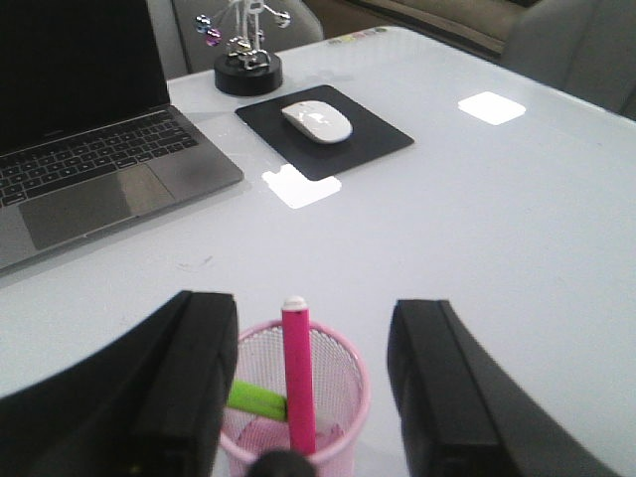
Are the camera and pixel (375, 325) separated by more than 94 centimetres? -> Nope
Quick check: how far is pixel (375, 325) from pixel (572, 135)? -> Approximately 42.6 centimetres
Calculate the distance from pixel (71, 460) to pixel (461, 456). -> Approximately 5.4 centimetres
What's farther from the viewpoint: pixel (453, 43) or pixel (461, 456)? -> Pixel (453, 43)
